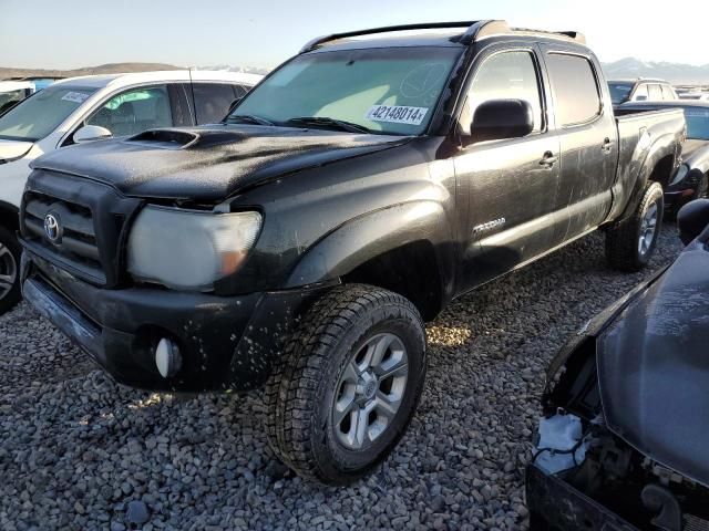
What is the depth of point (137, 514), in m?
2.260
